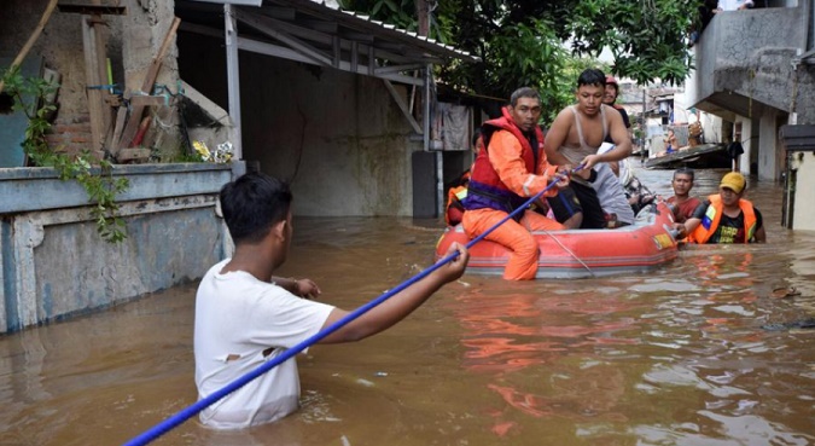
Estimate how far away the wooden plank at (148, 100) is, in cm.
634.0
